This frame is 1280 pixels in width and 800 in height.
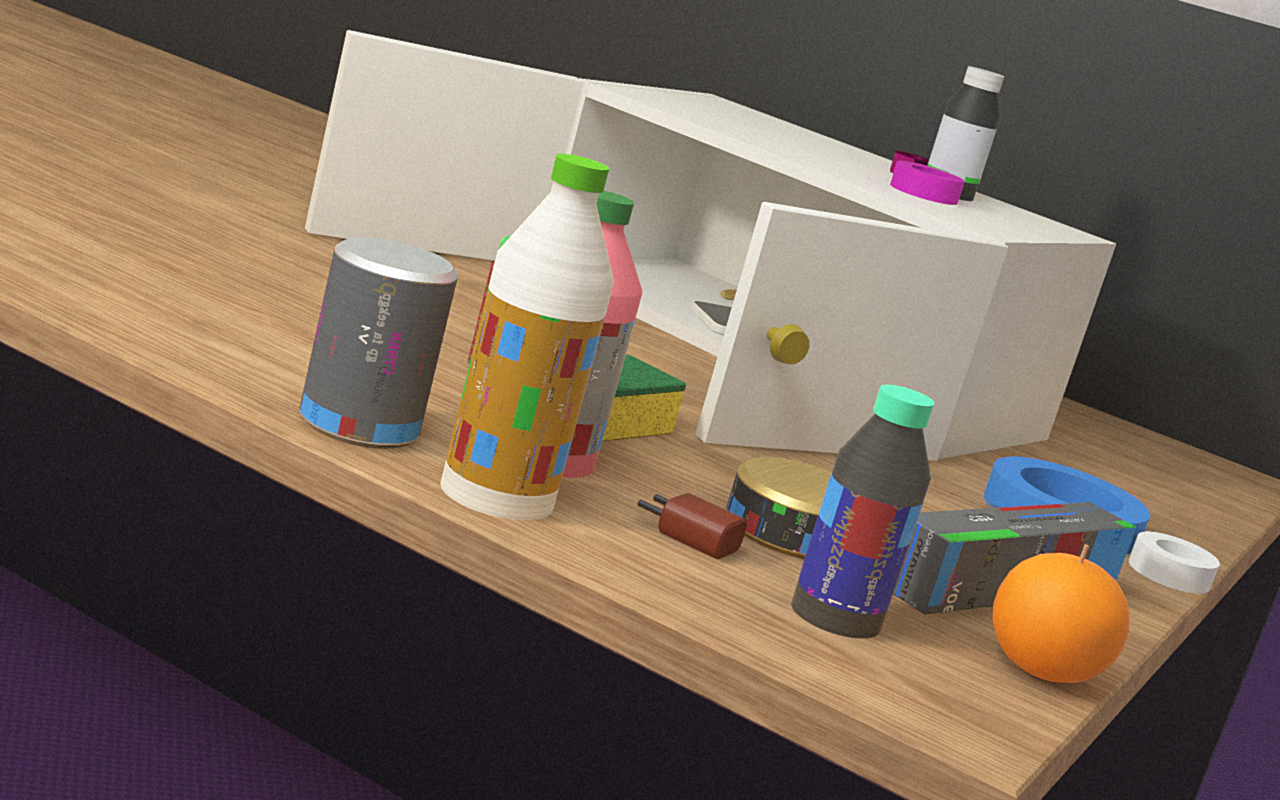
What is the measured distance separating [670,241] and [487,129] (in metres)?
0.261

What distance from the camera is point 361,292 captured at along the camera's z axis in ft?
3.340

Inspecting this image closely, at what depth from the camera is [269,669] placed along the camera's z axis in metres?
2.180

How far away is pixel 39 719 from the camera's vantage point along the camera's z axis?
6.757 feet

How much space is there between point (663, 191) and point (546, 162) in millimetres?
159

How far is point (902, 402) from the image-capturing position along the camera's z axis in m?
0.940

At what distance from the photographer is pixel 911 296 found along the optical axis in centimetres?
125.6

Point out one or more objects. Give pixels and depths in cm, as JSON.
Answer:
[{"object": "box", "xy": [994, 544], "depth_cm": 104.6}]

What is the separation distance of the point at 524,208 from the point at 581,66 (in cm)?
35.6

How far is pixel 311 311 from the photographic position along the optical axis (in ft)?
4.198

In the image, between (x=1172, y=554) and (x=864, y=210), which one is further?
(x=864, y=210)

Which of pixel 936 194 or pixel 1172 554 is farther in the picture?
pixel 936 194

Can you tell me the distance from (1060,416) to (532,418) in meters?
0.734

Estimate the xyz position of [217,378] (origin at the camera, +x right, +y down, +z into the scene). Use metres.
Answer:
(-0.260, -0.013, 1.094)

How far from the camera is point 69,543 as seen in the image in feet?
7.621

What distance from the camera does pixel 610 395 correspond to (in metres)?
1.089

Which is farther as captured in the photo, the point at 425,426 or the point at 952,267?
the point at 952,267

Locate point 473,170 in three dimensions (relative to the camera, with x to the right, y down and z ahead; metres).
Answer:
(-0.142, -0.196, 1.519)
